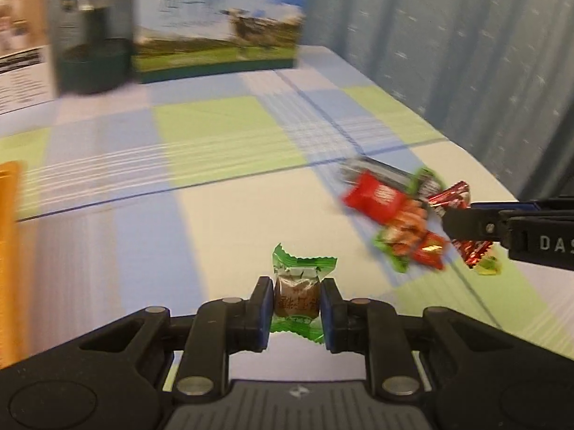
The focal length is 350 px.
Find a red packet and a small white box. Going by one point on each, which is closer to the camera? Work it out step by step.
Red packet: pixel (371, 198), depth ≈ 33.0 cm
Small white box: pixel (15, 75), depth ≈ 37.5 cm
Comparison: 33.0 < 37.5
Closer: red packet
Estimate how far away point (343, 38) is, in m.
0.772
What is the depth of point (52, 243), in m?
0.259
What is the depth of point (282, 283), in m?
0.145
